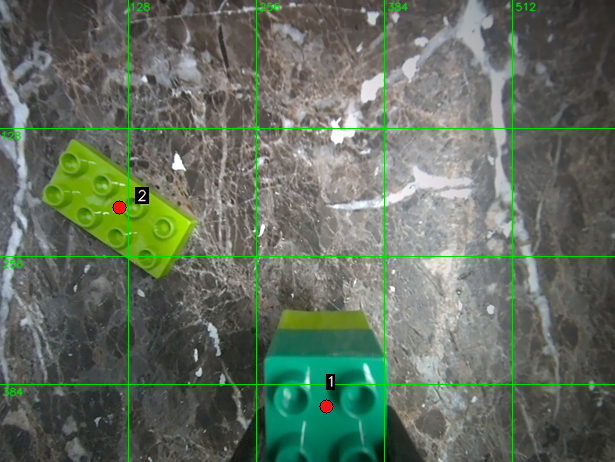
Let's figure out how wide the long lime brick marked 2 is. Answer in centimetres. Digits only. 3
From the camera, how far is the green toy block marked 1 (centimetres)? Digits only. 7
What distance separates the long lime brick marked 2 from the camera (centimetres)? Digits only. 14
